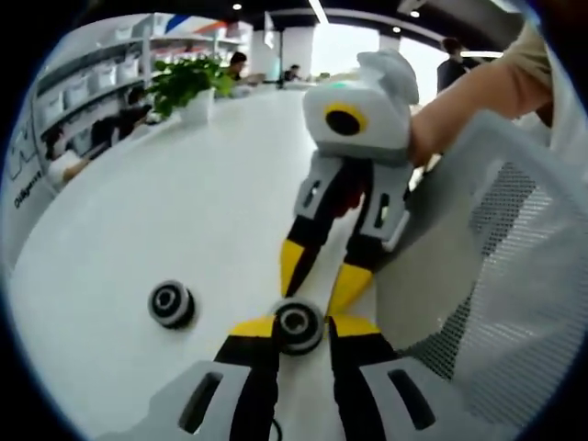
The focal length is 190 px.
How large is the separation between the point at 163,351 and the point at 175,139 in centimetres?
60.2

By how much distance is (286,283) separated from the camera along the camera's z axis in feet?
0.490

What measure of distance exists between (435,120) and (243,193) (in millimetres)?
257

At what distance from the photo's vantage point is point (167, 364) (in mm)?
100

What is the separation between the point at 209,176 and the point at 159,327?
0.248 metres

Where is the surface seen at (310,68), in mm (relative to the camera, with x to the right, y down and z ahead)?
(266, -4002, 3779)

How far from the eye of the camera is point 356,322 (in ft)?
0.302

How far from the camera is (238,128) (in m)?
0.509

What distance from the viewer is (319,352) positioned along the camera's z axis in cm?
12.4

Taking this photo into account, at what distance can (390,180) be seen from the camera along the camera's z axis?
12.9 cm

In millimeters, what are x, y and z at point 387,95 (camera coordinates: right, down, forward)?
(52, -78, 89)

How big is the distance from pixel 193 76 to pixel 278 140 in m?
0.437

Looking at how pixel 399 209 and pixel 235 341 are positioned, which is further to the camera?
pixel 399 209

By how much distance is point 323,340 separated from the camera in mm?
131

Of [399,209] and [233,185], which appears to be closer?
[399,209]

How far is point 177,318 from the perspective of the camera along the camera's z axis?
0.118 meters

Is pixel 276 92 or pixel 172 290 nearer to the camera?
pixel 172 290
